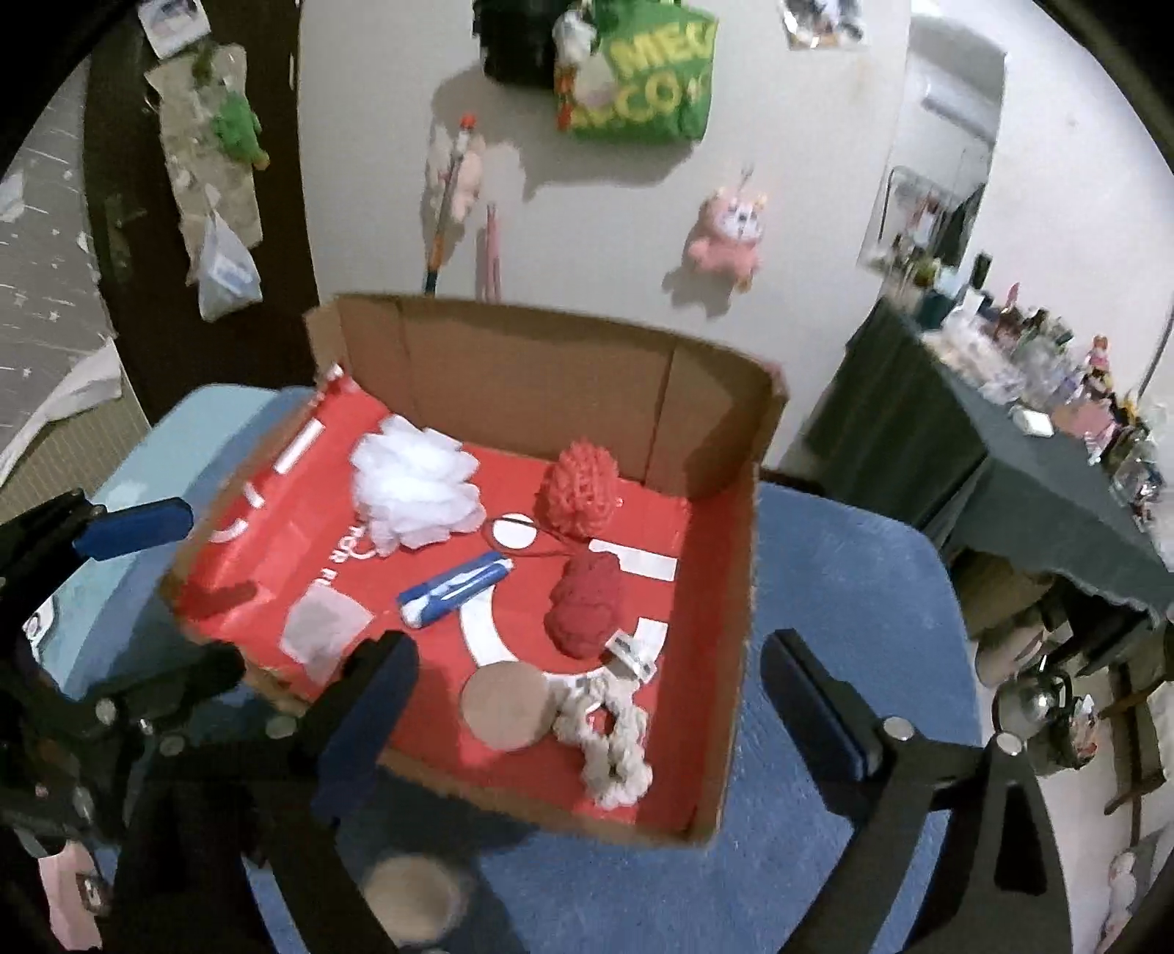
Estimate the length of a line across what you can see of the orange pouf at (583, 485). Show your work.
Real size ≈ 6.6 cm
Edge pixels: (560, 533), (603, 448)
Apparent size = √((603 - 560)² + (533 - 448)²) = 95 px
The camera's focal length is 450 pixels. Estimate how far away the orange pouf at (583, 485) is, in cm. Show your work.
Distance = focal length · real size / apparent size = 450 · 6.6 / 95 = 31.3 cm
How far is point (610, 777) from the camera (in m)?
0.203
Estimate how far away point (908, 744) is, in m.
0.058
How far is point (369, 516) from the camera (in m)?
0.283
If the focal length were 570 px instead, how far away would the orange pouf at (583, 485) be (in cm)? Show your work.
Distance = focal length · real size / apparent size = 570 · 6.6 / 95 = 39.6 cm
